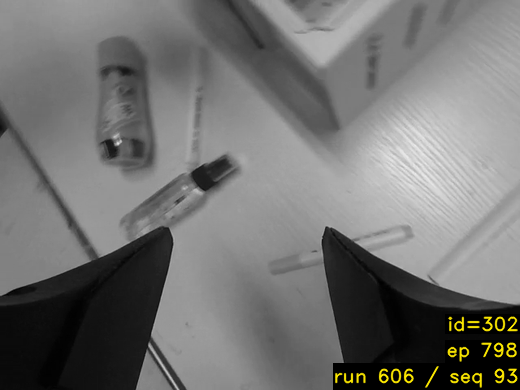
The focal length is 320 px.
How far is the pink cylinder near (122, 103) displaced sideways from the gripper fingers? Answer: left by 12.6 cm
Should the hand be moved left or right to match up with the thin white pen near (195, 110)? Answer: left
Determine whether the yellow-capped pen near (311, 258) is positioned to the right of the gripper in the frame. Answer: yes
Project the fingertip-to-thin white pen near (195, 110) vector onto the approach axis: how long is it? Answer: 18.9 cm
